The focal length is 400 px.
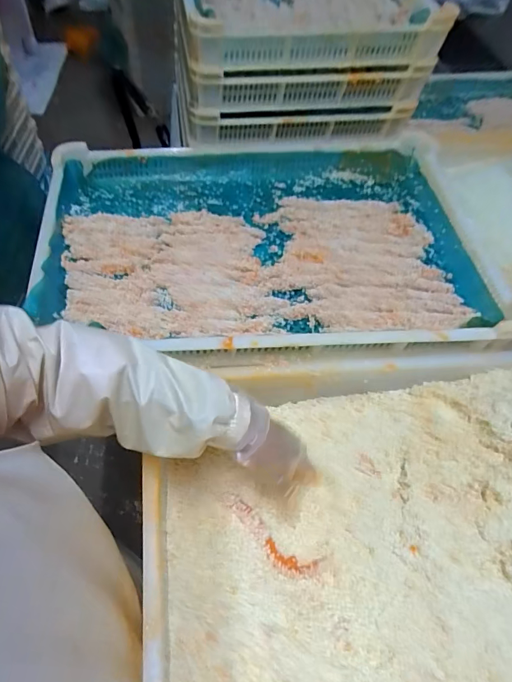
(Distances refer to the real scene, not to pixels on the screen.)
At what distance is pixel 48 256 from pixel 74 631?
1.462 ft

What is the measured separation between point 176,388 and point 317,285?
0.953 ft

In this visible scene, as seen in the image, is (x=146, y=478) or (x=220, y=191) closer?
(x=146, y=478)

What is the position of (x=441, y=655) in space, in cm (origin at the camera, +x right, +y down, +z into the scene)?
(16.9, 30.0, 37.3)

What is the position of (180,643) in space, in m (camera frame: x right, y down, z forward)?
(-0.075, 0.293, 0.341)

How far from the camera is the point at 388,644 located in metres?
0.387

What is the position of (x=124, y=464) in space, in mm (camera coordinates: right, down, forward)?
(-508, 472, 1382)

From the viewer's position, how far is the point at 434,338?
1.665 ft

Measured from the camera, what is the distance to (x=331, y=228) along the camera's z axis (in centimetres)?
65.4

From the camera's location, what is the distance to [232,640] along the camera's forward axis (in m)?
0.353

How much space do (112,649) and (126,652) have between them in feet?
0.093

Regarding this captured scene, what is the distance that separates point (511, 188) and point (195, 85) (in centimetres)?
59.4

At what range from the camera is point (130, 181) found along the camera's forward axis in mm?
694

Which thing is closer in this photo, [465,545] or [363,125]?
[465,545]

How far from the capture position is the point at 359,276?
1.941 feet

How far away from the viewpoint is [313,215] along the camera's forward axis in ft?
2.185

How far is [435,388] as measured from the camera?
0.546 m

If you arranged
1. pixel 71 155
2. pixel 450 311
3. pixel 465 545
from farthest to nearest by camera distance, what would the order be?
pixel 71 155 > pixel 450 311 > pixel 465 545

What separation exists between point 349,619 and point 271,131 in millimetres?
782

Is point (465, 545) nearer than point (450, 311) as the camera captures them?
Yes

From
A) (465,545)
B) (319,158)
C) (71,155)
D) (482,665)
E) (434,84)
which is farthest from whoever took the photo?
(434,84)

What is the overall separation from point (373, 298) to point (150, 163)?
420 millimetres

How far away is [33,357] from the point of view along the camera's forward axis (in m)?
0.304
